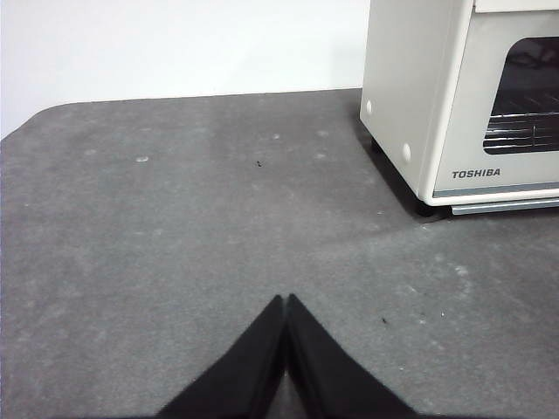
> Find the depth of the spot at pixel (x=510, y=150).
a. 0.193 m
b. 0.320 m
b
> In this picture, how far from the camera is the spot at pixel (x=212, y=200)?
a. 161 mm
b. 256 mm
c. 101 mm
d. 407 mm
d
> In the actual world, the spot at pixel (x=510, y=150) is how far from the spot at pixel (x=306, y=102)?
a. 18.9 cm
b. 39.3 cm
b
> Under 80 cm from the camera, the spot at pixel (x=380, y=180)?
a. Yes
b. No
a
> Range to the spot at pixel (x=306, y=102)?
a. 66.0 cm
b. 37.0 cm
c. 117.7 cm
a
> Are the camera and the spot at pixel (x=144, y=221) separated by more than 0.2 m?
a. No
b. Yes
b
